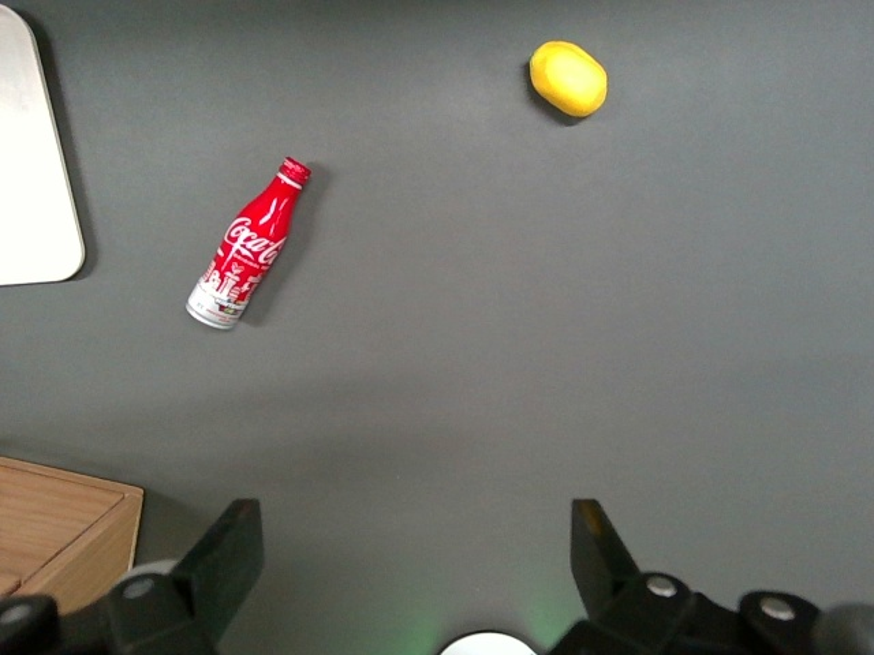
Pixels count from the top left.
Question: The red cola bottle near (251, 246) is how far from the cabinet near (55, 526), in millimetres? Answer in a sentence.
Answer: The distance of the cabinet near (55, 526) from the red cola bottle near (251, 246) is about 350 mm.

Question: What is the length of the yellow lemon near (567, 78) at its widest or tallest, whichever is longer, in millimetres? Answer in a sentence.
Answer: The actual length of the yellow lemon near (567, 78) is close to 83 mm.

